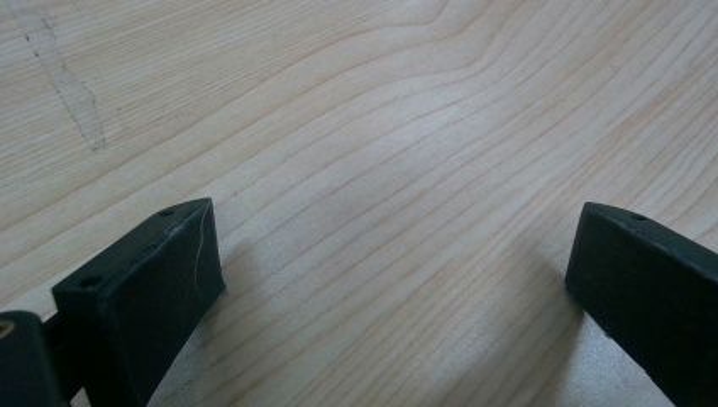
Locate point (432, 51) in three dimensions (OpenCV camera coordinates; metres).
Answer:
(0.026, -0.054, 0.131)

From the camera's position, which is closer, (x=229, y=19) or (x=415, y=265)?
(x=415, y=265)

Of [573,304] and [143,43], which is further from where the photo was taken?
[143,43]

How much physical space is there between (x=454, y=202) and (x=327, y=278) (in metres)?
0.043

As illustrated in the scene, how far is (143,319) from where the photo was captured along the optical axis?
60 mm

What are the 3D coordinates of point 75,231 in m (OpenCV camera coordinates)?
(-0.080, 0.008, 0.103)

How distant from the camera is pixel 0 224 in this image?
0.341 ft

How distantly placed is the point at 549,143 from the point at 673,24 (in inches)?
3.06

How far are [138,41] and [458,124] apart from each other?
118 mm

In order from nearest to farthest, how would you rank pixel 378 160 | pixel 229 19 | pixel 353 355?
pixel 353 355
pixel 378 160
pixel 229 19

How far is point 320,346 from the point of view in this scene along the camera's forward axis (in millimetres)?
91

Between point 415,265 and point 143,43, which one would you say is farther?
point 143,43

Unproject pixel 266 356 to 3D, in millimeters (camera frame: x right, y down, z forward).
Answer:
(-23, 38, 90)

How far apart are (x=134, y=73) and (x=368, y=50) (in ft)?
0.269

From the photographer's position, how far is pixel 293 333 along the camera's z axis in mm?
93

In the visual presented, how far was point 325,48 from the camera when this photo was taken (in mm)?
132

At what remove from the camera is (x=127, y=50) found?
131 millimetres

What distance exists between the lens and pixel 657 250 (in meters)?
0.062

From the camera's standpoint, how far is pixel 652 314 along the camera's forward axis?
64 mm

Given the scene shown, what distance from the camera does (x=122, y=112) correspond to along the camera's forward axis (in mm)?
120

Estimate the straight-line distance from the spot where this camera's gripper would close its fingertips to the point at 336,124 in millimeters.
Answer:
37

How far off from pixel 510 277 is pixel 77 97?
148 mm

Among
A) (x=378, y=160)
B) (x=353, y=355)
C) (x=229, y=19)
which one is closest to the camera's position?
(x=353, y=355)

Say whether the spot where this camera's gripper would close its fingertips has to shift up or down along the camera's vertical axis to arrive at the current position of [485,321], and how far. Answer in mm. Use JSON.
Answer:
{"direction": "down", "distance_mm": 23}

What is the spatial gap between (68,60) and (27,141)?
3.4 centimetres

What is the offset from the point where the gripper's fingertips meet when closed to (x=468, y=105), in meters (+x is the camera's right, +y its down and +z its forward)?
(0.027, -0.040, 0.008)

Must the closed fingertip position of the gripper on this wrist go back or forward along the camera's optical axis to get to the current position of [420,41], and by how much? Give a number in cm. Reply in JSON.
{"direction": "forward", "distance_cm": 2.0}
